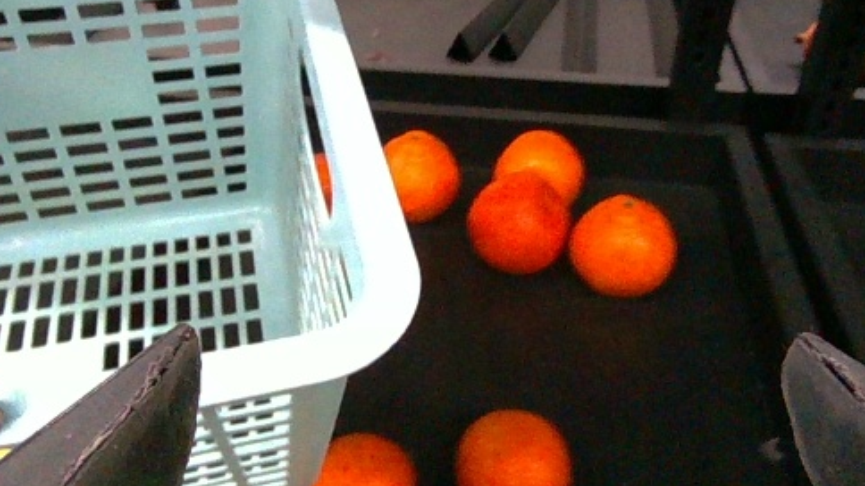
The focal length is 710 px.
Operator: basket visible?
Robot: Yes
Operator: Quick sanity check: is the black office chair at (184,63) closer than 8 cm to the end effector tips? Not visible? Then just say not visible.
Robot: not visible
